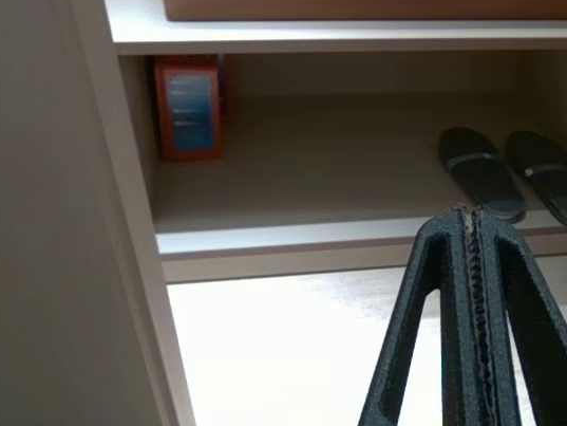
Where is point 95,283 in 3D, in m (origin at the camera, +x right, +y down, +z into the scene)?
(-0.163, 0.065, 0.638)

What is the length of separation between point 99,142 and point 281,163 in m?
0.78

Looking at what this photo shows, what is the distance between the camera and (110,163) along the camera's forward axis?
0.57 metres

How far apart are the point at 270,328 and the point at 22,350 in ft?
1.40

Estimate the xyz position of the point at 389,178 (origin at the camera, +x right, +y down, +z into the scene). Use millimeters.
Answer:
(202, -64, 1272)

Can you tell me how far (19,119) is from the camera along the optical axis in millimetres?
549

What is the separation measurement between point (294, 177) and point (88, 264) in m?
0.69

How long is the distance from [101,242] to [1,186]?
8.6cm

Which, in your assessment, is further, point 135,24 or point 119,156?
point 135,24

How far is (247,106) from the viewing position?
1460 millimetres

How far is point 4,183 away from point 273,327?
563 mm

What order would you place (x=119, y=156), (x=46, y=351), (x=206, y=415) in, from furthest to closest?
1. (x=206, y=415)
2. (x=46, y=351)
3. (x=119, y=156)

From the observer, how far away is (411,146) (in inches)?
52.75

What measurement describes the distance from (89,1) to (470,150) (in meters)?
0.93

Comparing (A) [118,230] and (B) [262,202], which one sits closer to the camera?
(A) [118,230]

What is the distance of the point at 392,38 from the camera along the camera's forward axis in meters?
0.92

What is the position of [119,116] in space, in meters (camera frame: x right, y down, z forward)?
(-0.124, -0.073, 0.569)

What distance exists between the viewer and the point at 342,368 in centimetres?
100.5

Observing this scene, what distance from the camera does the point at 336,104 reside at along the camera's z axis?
1457mm

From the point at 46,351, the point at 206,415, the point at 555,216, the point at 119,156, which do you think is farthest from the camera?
the point at 555,216

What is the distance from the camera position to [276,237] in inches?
46.14

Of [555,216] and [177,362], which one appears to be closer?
[177,362]

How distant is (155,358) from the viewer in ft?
2.29
